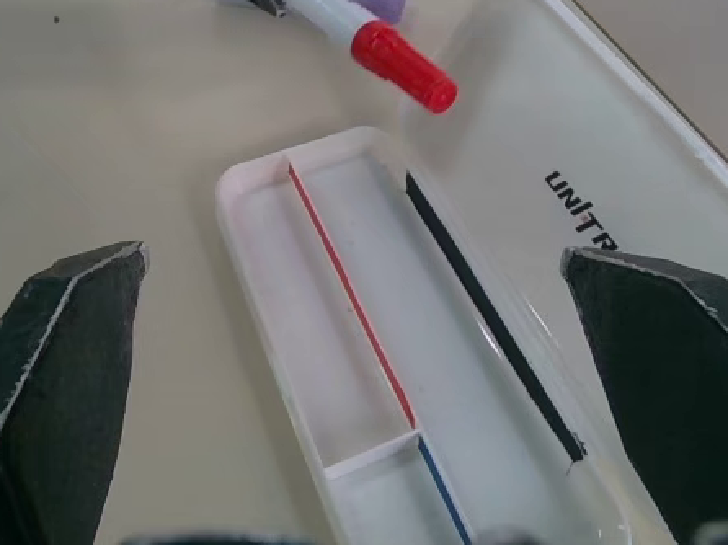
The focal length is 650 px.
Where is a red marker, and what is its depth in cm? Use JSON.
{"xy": [350, 23], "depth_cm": 24.5}
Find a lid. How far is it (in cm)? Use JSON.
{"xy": [560, 152], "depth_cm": 22.9}
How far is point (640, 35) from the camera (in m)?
0.35
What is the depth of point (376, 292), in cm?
25.7
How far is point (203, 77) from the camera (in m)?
0.34
